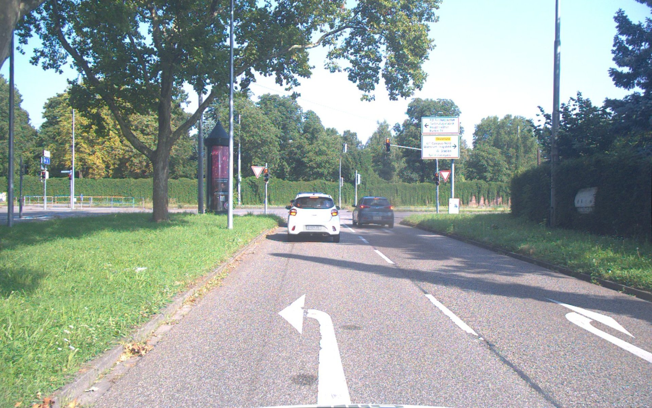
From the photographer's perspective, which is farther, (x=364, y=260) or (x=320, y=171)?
(x=320, y=171)

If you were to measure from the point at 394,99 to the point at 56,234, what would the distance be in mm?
14877

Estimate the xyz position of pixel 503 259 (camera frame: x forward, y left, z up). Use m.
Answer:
(13.51, -4.23, -1.37)

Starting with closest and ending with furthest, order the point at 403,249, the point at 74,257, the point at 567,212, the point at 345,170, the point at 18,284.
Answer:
the point at 18,284 → the point at 74,257 → the point at 403,249 → the point at 567,212 → the point at 345,170

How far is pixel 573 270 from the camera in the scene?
11204 mm

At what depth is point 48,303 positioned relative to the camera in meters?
6.06

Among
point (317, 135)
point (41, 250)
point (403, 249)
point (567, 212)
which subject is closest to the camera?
point (41, 250)

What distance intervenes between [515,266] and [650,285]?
3.52m

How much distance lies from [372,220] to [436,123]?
30.6 ft

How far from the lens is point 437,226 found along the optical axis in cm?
2394

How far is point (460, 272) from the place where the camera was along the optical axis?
434 inches

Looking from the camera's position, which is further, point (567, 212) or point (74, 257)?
point (567, 212)

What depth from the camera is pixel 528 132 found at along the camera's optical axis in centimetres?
2339

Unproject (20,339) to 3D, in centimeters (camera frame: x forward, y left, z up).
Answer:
(454, 257, -109)

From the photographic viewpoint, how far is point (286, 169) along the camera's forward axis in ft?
245

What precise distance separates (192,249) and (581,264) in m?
8.08

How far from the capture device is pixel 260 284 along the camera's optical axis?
9.24m

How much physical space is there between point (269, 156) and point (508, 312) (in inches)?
2519

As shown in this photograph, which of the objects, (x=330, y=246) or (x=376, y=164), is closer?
(x=330, y=246)

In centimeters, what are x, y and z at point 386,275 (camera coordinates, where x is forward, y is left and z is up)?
(1040, -104, -135)

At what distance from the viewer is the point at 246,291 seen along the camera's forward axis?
847 cm

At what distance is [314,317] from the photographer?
682 cm

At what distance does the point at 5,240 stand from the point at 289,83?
615 inches
